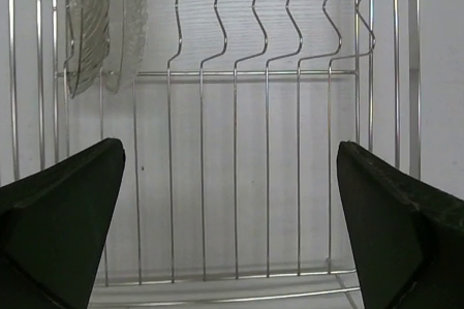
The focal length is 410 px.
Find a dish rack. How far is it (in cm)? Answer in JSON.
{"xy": [272, 59], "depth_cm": 39.9}
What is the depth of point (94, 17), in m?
0.285
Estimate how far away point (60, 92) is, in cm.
38.3
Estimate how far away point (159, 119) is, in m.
0.392
